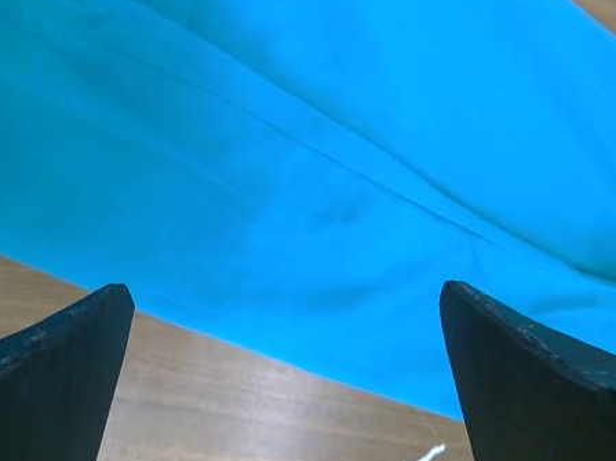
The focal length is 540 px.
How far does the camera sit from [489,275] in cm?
27.0

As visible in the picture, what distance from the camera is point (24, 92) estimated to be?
19.5cm

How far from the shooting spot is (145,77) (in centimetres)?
20.9

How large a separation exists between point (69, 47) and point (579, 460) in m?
0.203

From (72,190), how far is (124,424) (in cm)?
10.2

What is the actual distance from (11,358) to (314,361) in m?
0.173

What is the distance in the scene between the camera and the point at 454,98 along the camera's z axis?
255 millimetres

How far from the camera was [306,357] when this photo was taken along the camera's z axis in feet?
0.813

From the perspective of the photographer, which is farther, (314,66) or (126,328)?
(314,66)

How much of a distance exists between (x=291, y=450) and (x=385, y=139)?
151 millimetres

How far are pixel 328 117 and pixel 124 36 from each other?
8.9cm

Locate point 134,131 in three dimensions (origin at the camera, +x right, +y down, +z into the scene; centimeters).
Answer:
(-6.9, -4.0, 21.1)

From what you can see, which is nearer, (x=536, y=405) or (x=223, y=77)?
(x=536, y=405)

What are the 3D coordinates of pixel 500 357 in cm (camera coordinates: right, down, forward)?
(3.9, 2.6, 11.0)

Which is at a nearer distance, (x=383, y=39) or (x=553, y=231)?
(x=383, y=39)

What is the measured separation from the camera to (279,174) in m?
0.231

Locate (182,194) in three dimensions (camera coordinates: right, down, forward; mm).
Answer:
(-52, -15, 221)

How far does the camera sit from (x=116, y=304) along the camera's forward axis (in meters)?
0.137

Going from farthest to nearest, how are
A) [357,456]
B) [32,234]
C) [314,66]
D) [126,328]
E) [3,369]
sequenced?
[357,456], [314,66], [32,234], [126,328], [3,369]

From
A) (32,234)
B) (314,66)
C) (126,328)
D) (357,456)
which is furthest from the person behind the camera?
(357,456)

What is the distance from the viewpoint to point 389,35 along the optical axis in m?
0.242

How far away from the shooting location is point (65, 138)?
20.1cm
